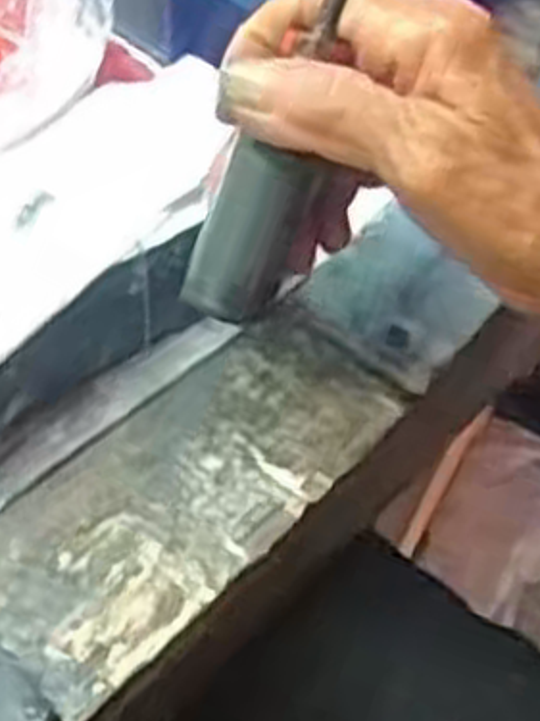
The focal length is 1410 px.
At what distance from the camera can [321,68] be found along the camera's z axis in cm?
34.4

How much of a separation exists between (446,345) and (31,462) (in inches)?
4.97

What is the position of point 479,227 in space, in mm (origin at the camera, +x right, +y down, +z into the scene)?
(50, -32, 341)

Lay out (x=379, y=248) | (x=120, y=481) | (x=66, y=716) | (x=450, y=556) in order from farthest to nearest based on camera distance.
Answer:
(x=450, y=556)
(x=379, y=248)
(x=120, y=481)
(x=66, y=716)

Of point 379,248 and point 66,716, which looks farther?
point 379,248

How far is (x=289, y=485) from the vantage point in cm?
40.3

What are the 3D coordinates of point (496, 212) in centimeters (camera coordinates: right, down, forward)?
(5.3, -3.5, 33.8)

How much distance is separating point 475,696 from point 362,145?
18.5 cm

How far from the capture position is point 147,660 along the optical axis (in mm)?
365

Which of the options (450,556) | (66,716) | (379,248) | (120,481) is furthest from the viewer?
(450,556)

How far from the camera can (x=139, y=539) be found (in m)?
0.39

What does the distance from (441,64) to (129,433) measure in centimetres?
13.9

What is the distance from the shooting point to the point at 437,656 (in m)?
0.45

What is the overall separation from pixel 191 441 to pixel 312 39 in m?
0.12

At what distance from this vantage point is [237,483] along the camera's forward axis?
40.2cm

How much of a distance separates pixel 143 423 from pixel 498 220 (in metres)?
0.12

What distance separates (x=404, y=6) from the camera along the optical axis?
0.35m

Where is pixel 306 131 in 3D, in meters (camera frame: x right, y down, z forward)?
(0.009, -0.056, 0.344)

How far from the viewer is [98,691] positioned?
1.175 feet

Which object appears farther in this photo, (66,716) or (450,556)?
(450,556)

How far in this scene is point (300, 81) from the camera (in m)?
0.34

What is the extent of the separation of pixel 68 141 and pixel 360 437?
0.401ft
